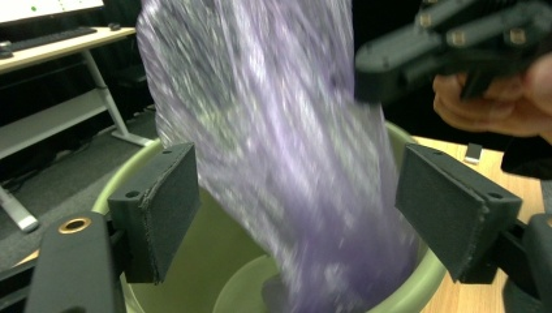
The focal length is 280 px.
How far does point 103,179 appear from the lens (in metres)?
1.67

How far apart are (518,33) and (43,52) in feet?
5.42

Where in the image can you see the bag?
[280,131]

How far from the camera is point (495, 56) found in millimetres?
124

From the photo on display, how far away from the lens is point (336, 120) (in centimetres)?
14.2

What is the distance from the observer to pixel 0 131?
149.8cm

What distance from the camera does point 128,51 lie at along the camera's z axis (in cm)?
207.6

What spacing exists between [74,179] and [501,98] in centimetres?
204.2

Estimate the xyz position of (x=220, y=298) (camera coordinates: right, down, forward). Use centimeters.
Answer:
(-6.4, 16.3, 32.6)

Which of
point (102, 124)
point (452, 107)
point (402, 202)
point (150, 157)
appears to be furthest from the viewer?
point (102, 124)

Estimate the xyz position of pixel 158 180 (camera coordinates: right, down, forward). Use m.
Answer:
(-0.031, 0.006, 0.074)

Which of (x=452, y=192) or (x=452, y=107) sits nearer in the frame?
(x=452, y=192)

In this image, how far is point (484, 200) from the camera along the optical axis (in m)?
0.06

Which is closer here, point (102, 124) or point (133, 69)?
point (133, 69)

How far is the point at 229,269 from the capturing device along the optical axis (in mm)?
341

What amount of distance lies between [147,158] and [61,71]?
79.33 inches

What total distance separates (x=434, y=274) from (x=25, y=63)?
161.5 centimetres

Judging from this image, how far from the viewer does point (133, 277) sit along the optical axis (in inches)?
2.84
